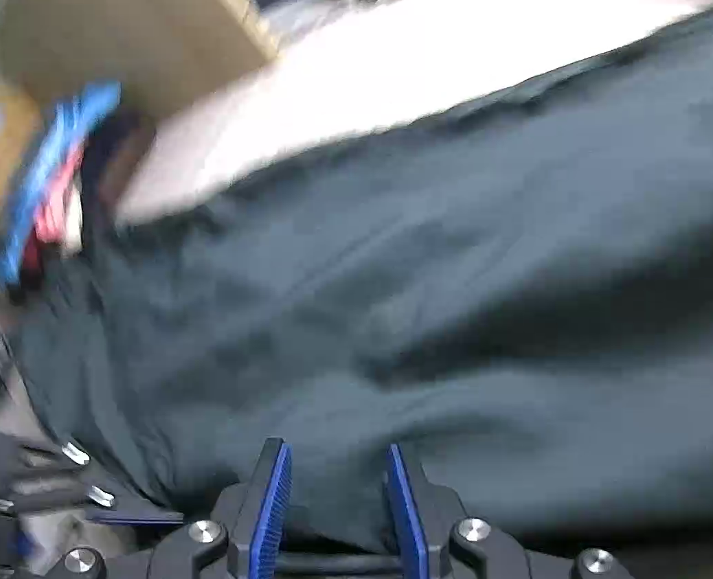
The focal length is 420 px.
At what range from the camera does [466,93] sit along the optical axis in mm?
249

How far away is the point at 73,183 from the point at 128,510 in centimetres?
47.9

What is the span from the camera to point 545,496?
0.332ft

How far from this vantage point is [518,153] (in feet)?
0.602

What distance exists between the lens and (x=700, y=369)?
0.315ft

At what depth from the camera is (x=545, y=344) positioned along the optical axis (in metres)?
0.132

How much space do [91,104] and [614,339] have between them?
67.3 cm

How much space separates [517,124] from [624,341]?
0.417 ft

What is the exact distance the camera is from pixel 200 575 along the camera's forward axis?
0.190 ft

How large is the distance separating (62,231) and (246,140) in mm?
293

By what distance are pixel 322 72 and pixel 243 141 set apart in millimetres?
101

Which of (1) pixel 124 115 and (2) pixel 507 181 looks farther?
(1) pixel 124 115

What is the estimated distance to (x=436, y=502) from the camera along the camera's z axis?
0.081 metres

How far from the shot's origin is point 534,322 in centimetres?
13.6

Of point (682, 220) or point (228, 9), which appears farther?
point (228, 9)

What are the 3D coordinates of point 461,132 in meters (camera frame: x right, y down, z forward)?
(0.058, -0.088, 0.218)

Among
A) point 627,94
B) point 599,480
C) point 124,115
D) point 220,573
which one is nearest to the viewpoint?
point 220,573

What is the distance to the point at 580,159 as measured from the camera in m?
0.158

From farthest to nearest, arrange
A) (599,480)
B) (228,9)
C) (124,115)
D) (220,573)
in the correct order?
(124,115) > (228,9) > (599,480) > (220,573)

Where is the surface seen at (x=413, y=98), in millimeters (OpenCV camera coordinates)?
(40, -134, 273)

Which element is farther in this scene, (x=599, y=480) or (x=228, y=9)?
(x=228, y=9)

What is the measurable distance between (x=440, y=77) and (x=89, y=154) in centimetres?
49.5

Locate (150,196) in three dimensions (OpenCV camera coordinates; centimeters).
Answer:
(-24.9, -12.0, 46.7)
